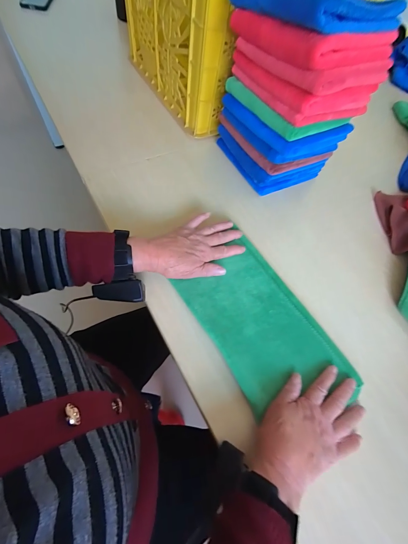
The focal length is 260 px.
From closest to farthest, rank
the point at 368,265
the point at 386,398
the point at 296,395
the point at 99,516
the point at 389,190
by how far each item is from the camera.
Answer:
the point at 99,516, the point at 296,395, the point at 386,398, the point at 368,265, the point at 389,190

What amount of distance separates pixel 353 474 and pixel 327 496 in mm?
46

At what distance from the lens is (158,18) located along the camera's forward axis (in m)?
0.535

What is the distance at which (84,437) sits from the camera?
18.9 centimetres

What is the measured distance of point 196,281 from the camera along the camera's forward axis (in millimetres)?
412

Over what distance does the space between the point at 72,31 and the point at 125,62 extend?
28.4 cm

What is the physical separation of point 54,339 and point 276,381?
0.905 feet

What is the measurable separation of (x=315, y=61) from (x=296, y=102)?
0.179 ft

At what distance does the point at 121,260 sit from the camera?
35.3 centimetres

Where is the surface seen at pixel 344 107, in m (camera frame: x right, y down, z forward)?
(0.225, -0.263, 0.417)

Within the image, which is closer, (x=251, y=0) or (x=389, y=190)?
(x=251, y=0)

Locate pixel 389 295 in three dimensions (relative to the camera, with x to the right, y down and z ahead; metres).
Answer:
(0.331, 0.043, 0.465)

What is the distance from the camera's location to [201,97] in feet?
1.811

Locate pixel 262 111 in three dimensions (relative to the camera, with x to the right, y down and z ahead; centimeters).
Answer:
(9.7, -26.7, 43.2)

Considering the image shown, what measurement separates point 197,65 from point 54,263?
1.521 feet

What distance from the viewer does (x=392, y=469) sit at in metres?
0.340

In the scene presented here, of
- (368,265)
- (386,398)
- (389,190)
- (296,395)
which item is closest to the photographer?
(296,395)

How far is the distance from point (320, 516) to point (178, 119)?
0.766 meters

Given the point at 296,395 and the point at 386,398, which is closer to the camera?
the point at 296,395

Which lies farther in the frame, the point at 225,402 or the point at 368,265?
the point at 368,265

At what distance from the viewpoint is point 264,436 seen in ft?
0.976

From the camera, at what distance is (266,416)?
318 millimetres

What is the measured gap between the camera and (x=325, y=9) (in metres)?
0.290
